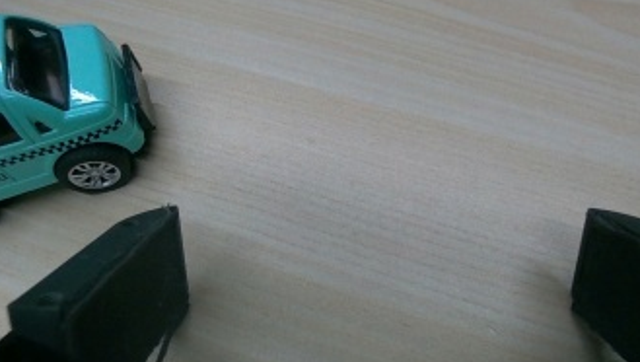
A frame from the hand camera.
[INFO] the taxi at pixel (x=16, y=129) camera range (centimetres): 9.5
[INFO] nearer the camera, the spot at (x=393, y=252) or the spot at (x=502, y=24): spot at (x=393, y=252)
[INFO] dist the spot at (x=146, y=14) to the taxi at pixel (x=16, y=129) (centimetres): 7.4
